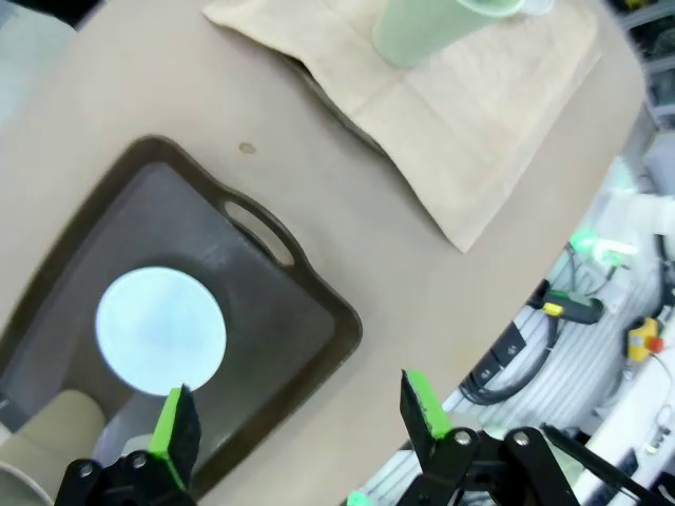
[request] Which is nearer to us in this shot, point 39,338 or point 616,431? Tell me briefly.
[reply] Point 39,338 is closer to the camera.
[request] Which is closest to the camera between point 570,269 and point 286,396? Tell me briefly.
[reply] Closer: point 286,396
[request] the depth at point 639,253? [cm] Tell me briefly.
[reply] Its depth is about 51.9 centimeters.
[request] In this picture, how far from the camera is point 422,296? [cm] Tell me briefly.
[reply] It's about 40.4 centimeters away.
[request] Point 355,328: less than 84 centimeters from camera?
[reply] yep
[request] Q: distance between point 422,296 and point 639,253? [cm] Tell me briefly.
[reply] That's roughly 46.5 centimeters.
